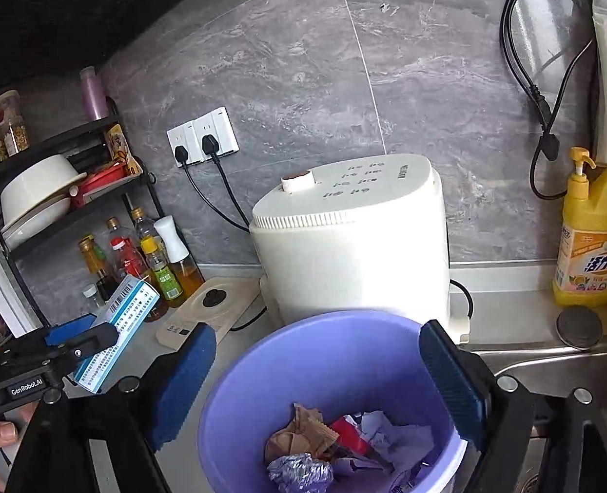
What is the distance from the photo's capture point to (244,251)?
0.66 m

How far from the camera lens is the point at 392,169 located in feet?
1.02

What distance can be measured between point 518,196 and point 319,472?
0.43 m

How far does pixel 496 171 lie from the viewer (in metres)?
0.36

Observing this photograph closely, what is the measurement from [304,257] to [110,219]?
63.7 centimetres

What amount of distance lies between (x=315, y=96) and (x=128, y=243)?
54.1cm

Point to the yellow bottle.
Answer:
(600, 239)

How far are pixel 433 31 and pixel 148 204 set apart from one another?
2.440 feet

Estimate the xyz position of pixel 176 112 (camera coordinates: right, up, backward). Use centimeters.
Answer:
(-26.7, 27.7, -54.1)

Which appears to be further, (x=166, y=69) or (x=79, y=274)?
(x=79, y=274)

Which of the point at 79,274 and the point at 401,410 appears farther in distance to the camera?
the point at 79,274

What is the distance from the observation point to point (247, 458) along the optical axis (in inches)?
8.22

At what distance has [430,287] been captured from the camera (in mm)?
263

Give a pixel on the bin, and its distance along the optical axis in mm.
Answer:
(237, 400), 232 mm

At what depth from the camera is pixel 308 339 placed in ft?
0.88

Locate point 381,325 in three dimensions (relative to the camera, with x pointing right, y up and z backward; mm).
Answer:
(66, -68, -244)

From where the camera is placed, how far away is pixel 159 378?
82 millimetres

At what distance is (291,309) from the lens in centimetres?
31.7

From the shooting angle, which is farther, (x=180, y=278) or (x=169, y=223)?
(x=180, y=278)
